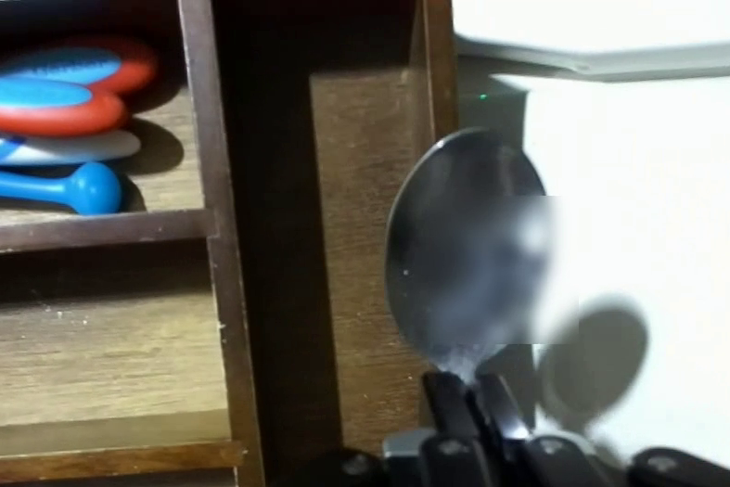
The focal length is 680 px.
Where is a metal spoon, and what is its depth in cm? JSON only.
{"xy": [469, 250], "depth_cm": 17.2}
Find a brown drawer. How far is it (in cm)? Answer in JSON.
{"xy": [437, 74], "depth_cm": 19.9}
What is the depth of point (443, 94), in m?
0.199
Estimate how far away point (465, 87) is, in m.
0.255
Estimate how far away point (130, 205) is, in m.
0.243
